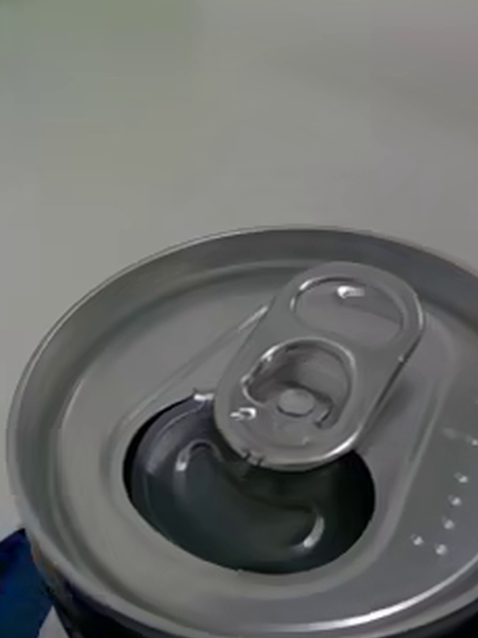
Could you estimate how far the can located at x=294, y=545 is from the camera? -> Measured from the camera, the can located at x=294, y=545 is 72 mm away.
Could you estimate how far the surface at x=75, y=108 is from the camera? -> Measured from the camera, the surface at x=75, y=108 is 354 mm away.
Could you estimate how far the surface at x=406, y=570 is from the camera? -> Measured from the camera, the surface at x=406, y=570 is 66 mm away.
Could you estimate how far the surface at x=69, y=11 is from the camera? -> Measured from the camera, the surface at x=69, y=11 is 438 mm away.
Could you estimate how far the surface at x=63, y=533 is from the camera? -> Measured from the camera, the surface at x=63, y=533 is 73 mm away.
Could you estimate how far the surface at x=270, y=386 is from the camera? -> Measured from the camera, the surface at x=270, y=386 is 81 mm away.
